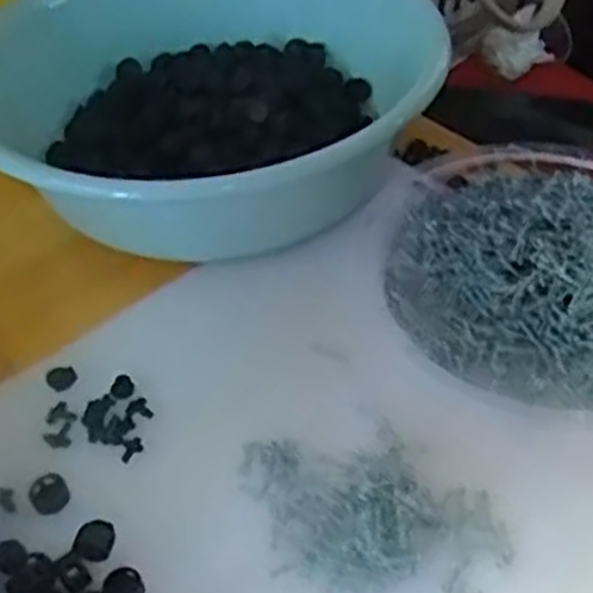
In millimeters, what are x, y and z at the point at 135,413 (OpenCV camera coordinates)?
(-86, 63, 495)

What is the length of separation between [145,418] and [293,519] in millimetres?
102

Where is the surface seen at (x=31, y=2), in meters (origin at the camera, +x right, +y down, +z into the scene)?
(-0.169, -0.188, 0.581)

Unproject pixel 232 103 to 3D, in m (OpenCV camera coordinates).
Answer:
(-0.044, -0.134, 0.621)

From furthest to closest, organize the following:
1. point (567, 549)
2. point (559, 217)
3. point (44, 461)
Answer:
1. point (559, 217)
2. point (44, 461)
3. point (567, 549)

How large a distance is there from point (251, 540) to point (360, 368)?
114 mm

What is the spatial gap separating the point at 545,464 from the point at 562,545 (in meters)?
0.041

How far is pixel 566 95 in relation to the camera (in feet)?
2.469

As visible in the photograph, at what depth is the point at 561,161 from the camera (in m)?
0.607

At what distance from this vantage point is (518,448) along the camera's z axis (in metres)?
0.458

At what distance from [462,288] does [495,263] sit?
0.081ft

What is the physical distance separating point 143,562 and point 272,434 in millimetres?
92

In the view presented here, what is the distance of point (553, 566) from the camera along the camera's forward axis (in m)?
0.424

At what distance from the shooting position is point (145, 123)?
0.637 m

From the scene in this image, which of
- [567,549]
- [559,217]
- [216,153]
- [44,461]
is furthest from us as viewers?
[216,153]

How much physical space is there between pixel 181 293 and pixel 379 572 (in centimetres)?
21.2

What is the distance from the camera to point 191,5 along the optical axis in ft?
2.253

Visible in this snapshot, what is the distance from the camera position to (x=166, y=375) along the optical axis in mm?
510

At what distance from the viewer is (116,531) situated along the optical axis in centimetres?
44.4

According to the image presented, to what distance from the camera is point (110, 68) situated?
0.697 metres

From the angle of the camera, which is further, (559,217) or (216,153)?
(216,153)

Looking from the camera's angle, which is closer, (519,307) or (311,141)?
(519,307)

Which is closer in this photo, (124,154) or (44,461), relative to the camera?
(44,461)
